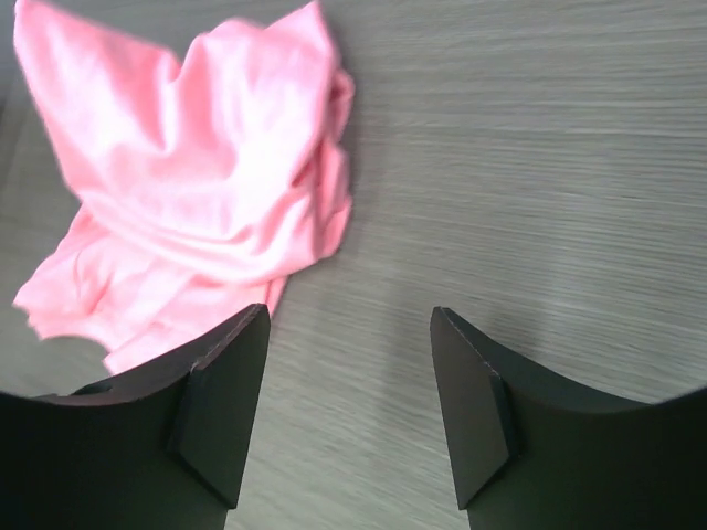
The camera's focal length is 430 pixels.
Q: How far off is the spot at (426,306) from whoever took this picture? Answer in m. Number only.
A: 0.224
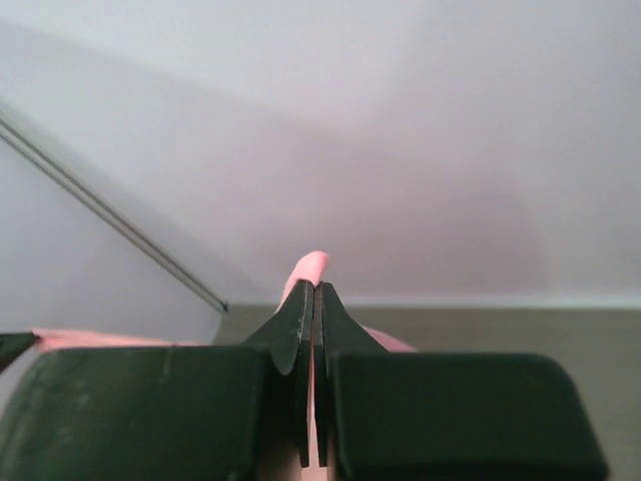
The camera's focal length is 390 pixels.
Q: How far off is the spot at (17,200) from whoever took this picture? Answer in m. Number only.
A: 0.731
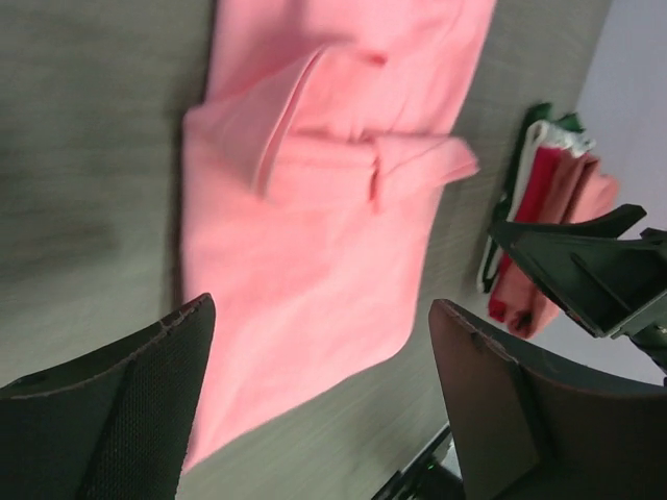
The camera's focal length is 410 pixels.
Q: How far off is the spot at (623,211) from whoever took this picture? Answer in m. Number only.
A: 0.325
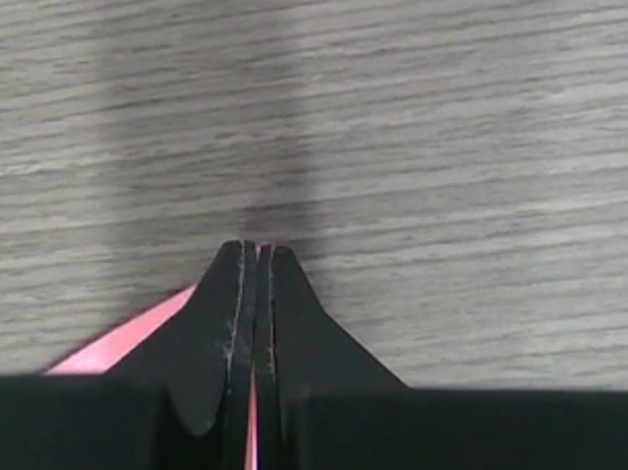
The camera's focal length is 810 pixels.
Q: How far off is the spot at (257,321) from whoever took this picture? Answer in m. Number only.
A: 0.104
